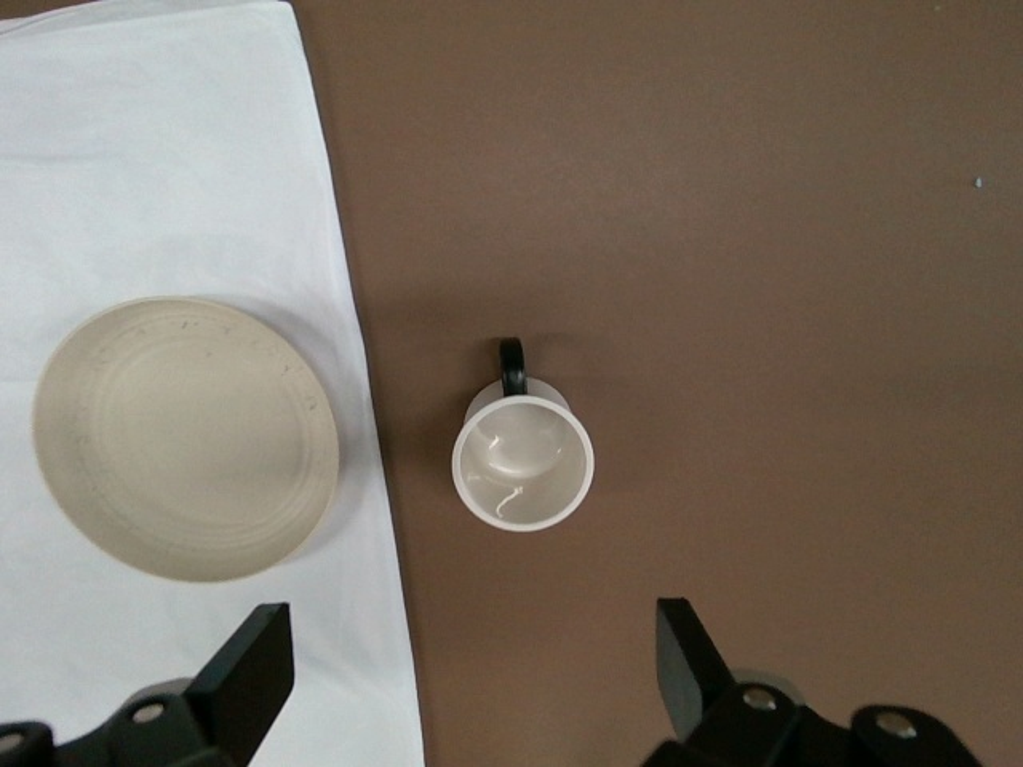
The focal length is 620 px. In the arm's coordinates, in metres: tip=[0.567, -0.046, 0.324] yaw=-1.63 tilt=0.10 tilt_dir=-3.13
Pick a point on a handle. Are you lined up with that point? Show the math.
Handle: pixel (513, 363)
Going straight down, the gripper lands at: (494, 372)
Error right in the picture: about 0.014 m
Error up in the picture: about 0.016 m
Picture right, in the arm's axes = (cos(yaw), sin(yaw)) = (cos(-1.63), sin(-1.63)) = (-0.059, -0.998)
Picture up, in the arm's axes = (-sin(yaw), cos(yaw)) = (0.998, -0.059)
Move = error right * picture right + error up * picture up = 0.014 * (-0.059, -0.998) + 0.016 * (0.998, -0.059) = (0.015, -0.015) m
Goal = tip + move = (0.567, -0.046) + (0.015, -0.015) = (0.582, -0.061) m
Distance to move = sqrt(0.015^2 + (-0.015)^2) = 0.021 m
Lined up (within 0.02 m)? 0.021 >= 0.02, so no
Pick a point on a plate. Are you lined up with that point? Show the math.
Plate: pixel (183, 422)
Going straight down, the gripper lands at: (494, 372)
Error right in the picture: about -0.243 m
Error up in the picture: about -0.035 m
Picture right, in the arm's axes = (cos(yaw), sin(yaw)) = (cos(-1.63), sin(-1.63)) = (-0.059, -0.998)
Picture up, in the arm's axes = (-sin(yaw), cos(yaw)) = (0.998, -0.059)
Move = error right * picture right + error up * picture up = -0.243 * (-0.059, -0.998) + (-0.035) * (0.998, -0.059) = (-0.021, 0.245) m
Goal = tip + move = (0.567, -0.046) + (-0.021, 0.245) = (0.546, 0.199) m
Distance to move = sqrt((-0.021)^2 + 0.245^2) = 0.246 m
Lined up (within 0.02 m)? 0.246 >= 0.02, so no
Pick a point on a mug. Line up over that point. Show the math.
Mug: pixel (523, 451)
Going straight down, the gripper lands at: (494, 372)
Error right in the picture: about 0.022 m
Error up in the picture: about -0.062 m
Picture right, in the arm's axes = (cos(yaw), sin(yaw)) = (cos(-1.63), sin(-1.63)) = (-0.059, -0.998)
Picture up, in the arm's axes = (-sin(yaw), cos(yaw)) = (0.998, -0.059)
Move = error right * picture right + error up * picture up = 0.022 * (-0.059, -0.998) + (-0.062) * (0.998, -0.059) = (-0.063, -0.018) m
Goal = tip + move = (0.567, -0.046) + (-0.063, -0.018) = (0.504, -0.064) m
Distance to move = sqrt((-0.063)^2 + (-0.018)^2) = 0.066 m
Lined up already (within 0.02 m)? 0.066 >= 0.02, so no
